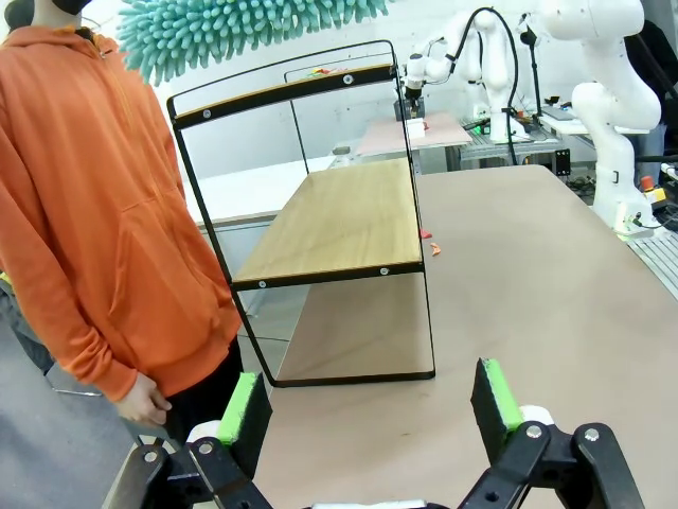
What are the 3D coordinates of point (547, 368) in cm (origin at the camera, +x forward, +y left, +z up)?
(39.9, -24.8, -12.9)

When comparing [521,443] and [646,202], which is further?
[646,202]

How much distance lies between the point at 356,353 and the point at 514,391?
209 millimetres

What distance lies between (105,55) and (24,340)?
5.732 ft

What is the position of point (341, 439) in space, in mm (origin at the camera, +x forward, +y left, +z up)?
(380, -2, -191)

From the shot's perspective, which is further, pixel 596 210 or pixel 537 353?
pixel 596 210

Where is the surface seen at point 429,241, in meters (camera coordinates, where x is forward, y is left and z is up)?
(0.731, -0.175, 0.037)

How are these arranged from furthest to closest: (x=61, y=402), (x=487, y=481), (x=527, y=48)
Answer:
(x=527, y=48) → (x=61, y=402) → (x=487, y=481)

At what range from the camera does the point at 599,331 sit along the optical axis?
42.3cm

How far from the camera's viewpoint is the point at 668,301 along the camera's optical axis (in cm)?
42.1

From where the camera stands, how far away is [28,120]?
35.1 cm

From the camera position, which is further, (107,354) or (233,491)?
(107,354)

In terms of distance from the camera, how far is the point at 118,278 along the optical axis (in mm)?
493

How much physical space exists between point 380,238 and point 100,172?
394 millimetres

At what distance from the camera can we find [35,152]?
368mm

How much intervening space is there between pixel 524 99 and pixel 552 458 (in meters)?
3.18

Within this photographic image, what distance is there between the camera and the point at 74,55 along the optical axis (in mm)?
418

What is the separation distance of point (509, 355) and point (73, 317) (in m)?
0.58

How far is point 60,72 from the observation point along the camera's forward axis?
393 mm

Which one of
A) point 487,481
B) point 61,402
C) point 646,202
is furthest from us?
point 61,402

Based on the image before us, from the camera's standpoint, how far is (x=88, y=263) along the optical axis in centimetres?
45.5

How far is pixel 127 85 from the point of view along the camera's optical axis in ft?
1.73

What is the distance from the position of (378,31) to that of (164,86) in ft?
6.75
